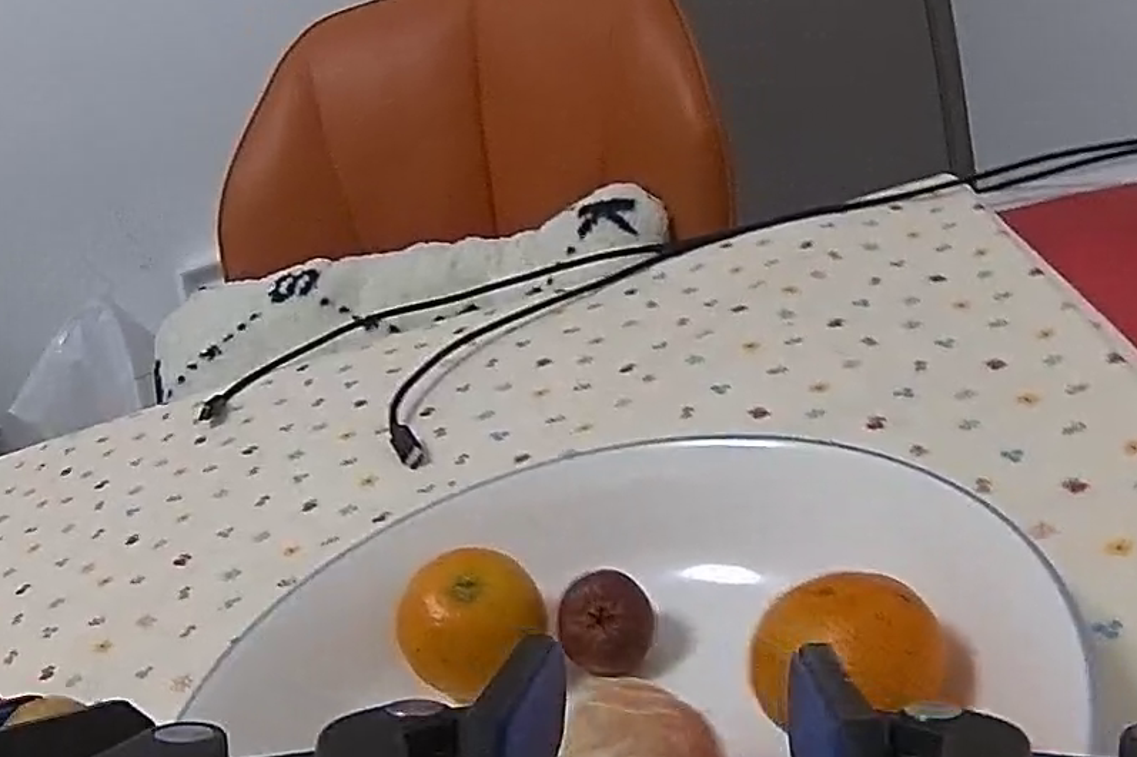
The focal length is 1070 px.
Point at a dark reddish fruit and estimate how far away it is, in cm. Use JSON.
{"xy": [607, 622], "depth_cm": 25.9}
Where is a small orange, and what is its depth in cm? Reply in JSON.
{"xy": [471, 602], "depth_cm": 25.6}
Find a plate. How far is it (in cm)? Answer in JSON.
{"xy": [716, 525], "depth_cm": 28.5}
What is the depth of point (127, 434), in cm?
51.9
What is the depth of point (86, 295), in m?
1.695
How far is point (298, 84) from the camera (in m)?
0.899
